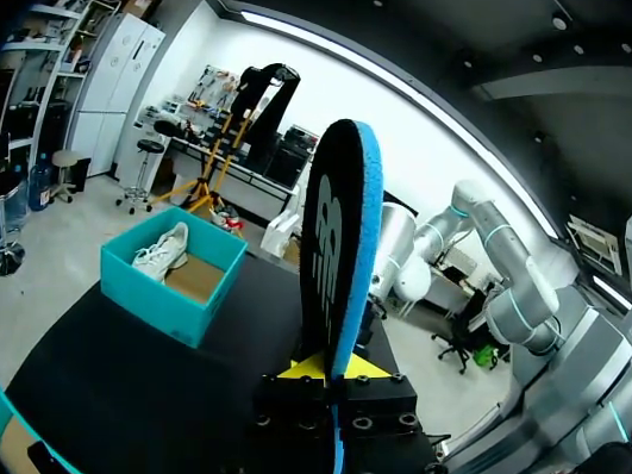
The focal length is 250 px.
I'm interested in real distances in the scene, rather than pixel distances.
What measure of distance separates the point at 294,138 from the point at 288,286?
2120mm

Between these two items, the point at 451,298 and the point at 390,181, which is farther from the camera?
the point at 451,298

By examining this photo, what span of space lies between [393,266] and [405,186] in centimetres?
298.2

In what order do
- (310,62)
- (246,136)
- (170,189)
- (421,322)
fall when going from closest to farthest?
1. (246,136)
2. (310,62)
3. (170,189)
4. (421,322)

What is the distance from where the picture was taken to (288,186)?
2.766m

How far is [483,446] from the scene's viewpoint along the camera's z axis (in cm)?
48.8

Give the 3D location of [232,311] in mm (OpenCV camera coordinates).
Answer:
(-246, 212, 684)

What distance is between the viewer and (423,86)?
7.835 feet

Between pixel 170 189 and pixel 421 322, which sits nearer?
pixel 170 189

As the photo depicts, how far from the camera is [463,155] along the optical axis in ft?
9.859

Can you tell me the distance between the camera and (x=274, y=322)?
0.736m

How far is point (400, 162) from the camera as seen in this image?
305.7cm

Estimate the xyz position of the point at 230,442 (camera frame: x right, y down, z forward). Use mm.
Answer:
(-173, 378, 335)

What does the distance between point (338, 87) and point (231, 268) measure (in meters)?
2.952

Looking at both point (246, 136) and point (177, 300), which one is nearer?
point (177, 300)

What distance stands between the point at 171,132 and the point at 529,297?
118.98 inches

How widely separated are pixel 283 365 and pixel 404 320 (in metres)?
2.797

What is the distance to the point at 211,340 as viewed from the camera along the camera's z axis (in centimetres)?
54.9

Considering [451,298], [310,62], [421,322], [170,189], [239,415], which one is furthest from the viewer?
[451,298]

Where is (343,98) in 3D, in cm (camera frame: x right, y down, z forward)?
(31.0, -175.4, 281.6)

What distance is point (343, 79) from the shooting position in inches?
107.79

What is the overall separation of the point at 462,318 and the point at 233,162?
127.83 inches

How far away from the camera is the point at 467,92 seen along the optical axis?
2352 millimetres
